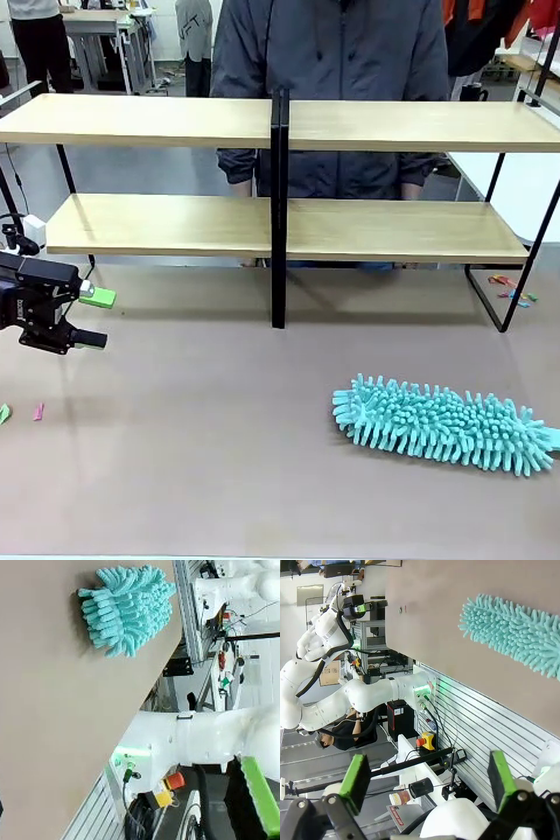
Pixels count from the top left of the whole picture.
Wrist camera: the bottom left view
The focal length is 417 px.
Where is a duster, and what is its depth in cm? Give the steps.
Location: (125, 611)
Edges: (125, 568), (131, 657)
Apparent size = √((131 − 125)² + (657 − 568)²) = 89 px
Physical size ≈ 11.1 cm
Distance from the camera = focal length × physical size ÷ apparent size = 417 × 11.1 ÷ 89 = 52.0 cm
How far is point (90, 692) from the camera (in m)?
0.499
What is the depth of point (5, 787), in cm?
33.8
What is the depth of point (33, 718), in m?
0.388
